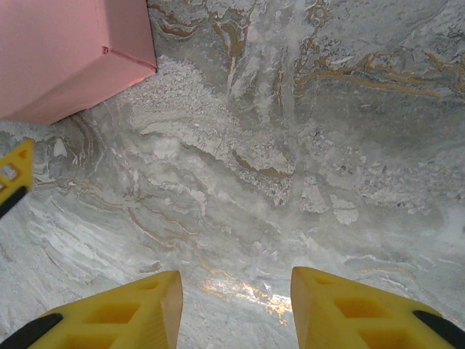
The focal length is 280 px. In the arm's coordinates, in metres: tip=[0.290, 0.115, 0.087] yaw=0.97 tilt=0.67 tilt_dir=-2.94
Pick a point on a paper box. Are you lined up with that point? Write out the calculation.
Paper box: pixel (71, 54)
Going straight down, the gripper lands at: (301, 238)
Offset right in the image ≈ -0.133 m
Offset up in the image ≈ 0.116 m
Image right, in the arm's axes = (cos(yaw), sin(yaw)) = (cos(0.97), sin(0.97)) = (0.565, 0.825)
Image up, in the arm's axes = (-sin(yaw), cos(yaw)) = (-0.825, 0.565)
Move = offset right · image right + offset up · image up = -0.133 · (0.565, 0.825) + 0.116 · (-0.825, 0.565) = (-0.171, -0.044) m
New position = tip + move = (0.290, 0.115) + (-0.171, -0.044) = (0.119, 0.071) m
Distance to move = √((-0.171)² + (-0.044)²) = 0.177 m
Lined up (within 0.02 m)? 0.177 ≥ 0.02, so no
